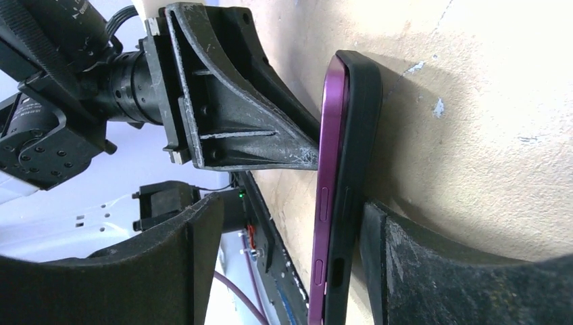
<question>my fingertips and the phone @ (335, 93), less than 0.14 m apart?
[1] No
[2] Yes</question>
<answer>2</answer>
